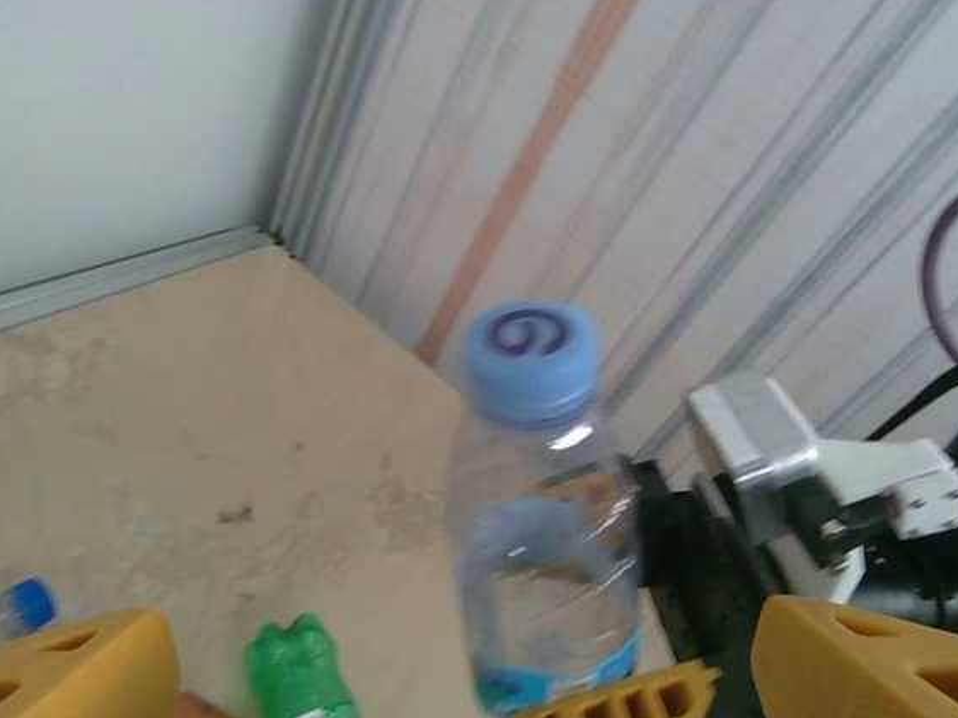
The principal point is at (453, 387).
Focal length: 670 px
Question: Give three numbers, x, y, z, in inches: the position of the blue label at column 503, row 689 relative to the camera, with axes x right, y down, z forward.
Answer: 0.6, 3.7, 8.1

Question: Please report the offset of the bottle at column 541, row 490 from the fingertips as a signed x, y, z triple in inches along the camera axes x right, y down, z forward.
Answer: 0.8, -0.3, 3.0

